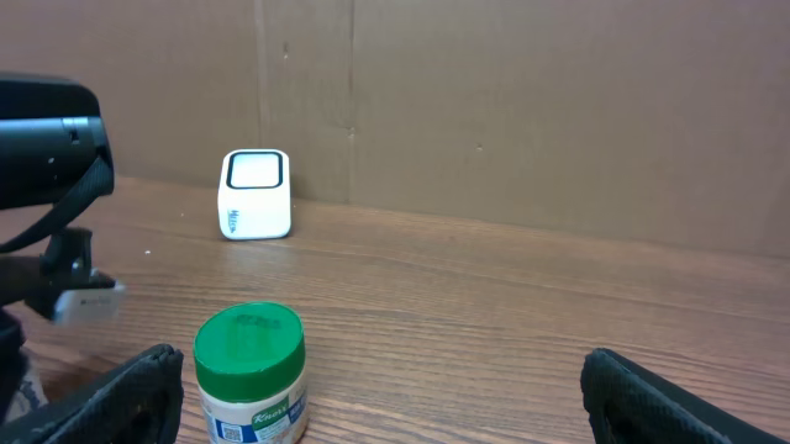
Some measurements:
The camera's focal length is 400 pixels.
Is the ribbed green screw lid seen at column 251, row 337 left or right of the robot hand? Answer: Left.
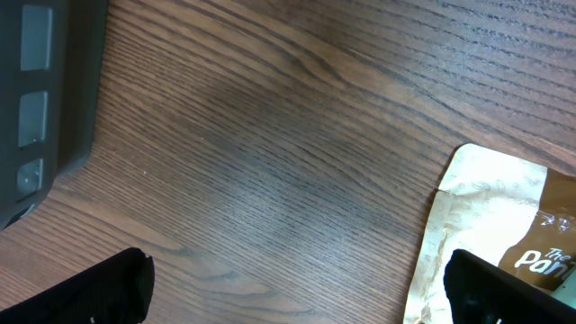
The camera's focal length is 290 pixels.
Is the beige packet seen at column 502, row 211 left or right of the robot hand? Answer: Right.
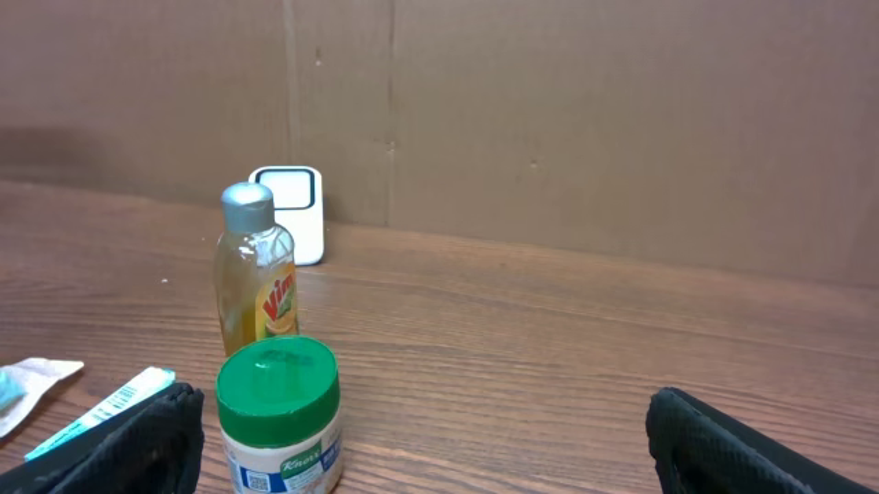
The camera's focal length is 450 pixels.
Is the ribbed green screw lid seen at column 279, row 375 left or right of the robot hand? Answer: Left.
